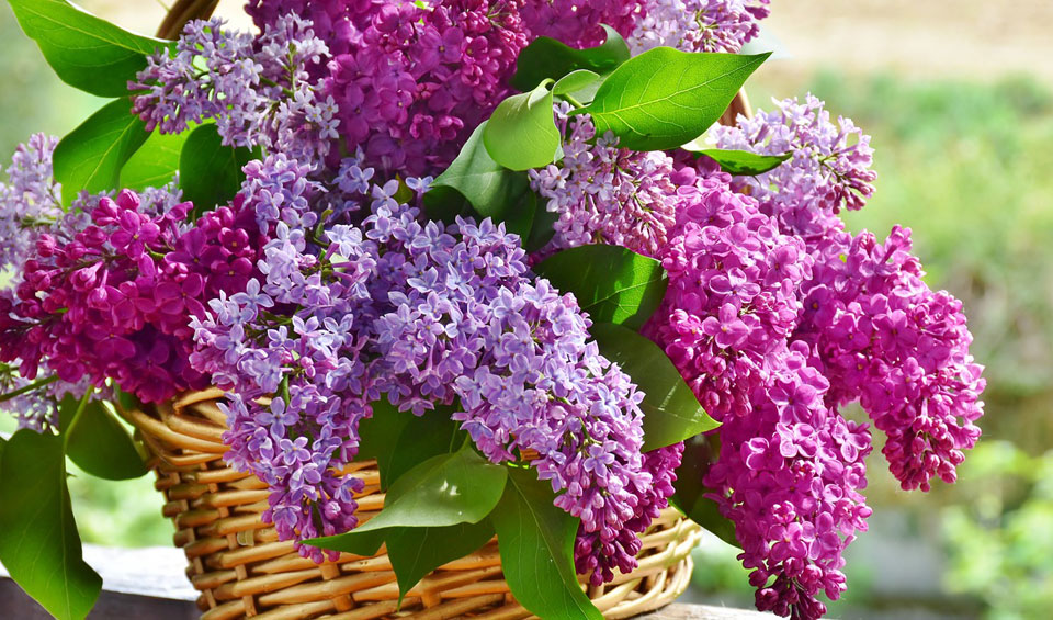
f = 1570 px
Lengthwise, the green leaf at (429, 500) comes in at around 0.080 metres.
The breadth of the wicker basket at (350, 579) is about 0.254 metres.
From where the picture was taken, the green leaf at (429, 500) is about 0.593 metres away.
The distance from the camera to the wicker basket at (350, 579) is 0.683 metres.
The green leaf at (429, 500) lies at a distance from the wicker basket at (350, 579) of about 0.109 metres.
